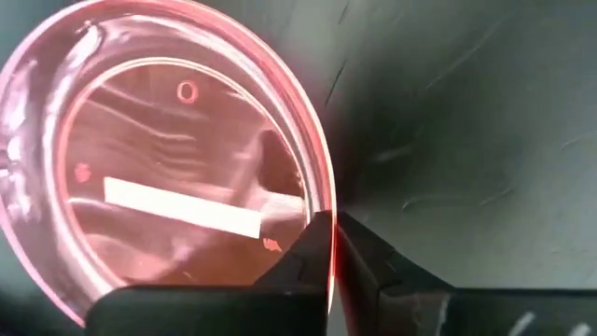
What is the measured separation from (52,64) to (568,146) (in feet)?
0.647

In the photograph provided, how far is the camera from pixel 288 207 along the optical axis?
122mm

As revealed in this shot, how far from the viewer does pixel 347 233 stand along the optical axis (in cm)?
8.4

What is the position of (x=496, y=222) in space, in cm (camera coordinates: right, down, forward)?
(7.5, 2.0, 11.5)

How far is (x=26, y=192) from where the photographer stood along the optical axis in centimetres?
13.7

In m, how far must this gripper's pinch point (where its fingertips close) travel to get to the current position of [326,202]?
0.011

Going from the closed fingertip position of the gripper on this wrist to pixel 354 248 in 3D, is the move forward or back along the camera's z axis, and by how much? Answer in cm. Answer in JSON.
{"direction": "back", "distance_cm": 3.5}

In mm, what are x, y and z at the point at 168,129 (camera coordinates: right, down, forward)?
(-54, -17, 121)

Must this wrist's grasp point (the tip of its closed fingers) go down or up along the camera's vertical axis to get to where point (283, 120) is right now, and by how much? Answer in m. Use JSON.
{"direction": "up", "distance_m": 0.038}

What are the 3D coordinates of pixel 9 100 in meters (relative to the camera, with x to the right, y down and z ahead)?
(-0.123, -0.030, 0.126)

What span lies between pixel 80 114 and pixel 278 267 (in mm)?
117

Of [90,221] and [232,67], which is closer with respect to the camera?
[232,67]

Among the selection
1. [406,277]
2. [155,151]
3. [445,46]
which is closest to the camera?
[406,277]

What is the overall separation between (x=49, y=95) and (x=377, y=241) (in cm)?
14.3

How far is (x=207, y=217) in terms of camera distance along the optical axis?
12.9 centimetres

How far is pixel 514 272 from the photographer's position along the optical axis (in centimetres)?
12.0

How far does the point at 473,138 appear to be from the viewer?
10.7cm

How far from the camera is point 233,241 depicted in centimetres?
13.0

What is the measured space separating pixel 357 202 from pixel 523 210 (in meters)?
0.062

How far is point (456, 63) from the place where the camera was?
3.99 inches

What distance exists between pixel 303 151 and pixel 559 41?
0.090 metres

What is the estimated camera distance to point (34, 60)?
0.121 meters

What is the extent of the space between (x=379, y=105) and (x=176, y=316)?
0.095 m

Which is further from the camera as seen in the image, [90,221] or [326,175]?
[90,221]

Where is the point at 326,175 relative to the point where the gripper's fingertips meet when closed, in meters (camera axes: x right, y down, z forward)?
(0.000, -0.017, 0.008)

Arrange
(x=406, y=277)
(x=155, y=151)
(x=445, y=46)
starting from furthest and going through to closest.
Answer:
(x=155, y=151)
(x=445, y=46)
(x=406, y=277)
